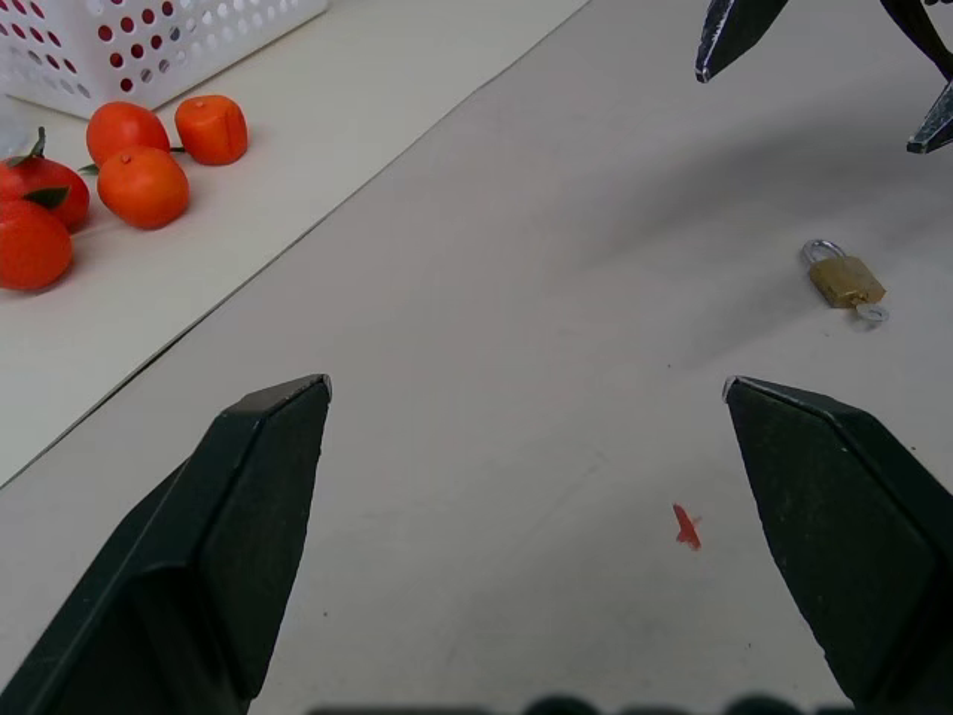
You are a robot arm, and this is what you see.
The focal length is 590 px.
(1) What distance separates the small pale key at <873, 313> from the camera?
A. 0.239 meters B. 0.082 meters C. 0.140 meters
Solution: A
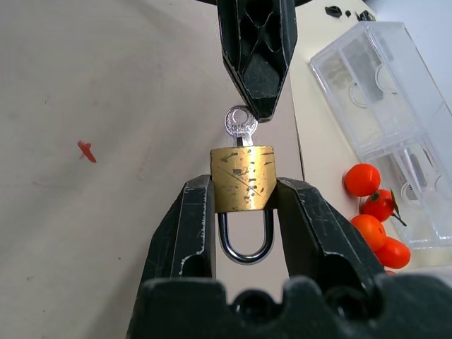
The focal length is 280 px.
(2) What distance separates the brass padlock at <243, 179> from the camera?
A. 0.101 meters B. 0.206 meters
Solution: A
